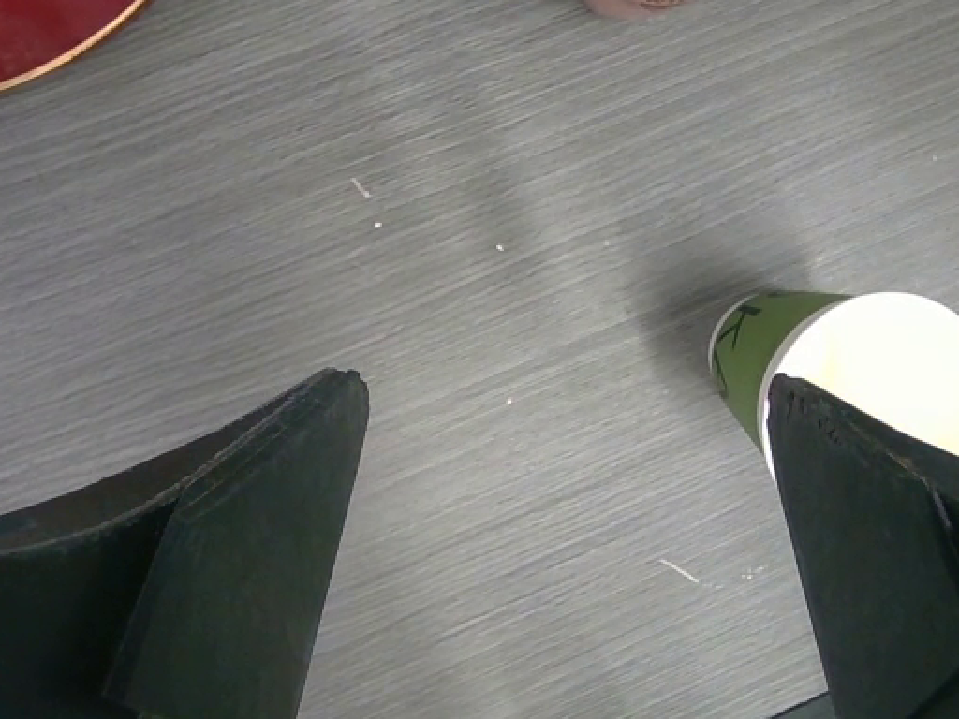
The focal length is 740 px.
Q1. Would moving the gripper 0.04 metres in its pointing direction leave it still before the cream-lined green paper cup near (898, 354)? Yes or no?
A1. yes

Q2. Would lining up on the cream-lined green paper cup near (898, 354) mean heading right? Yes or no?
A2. yes

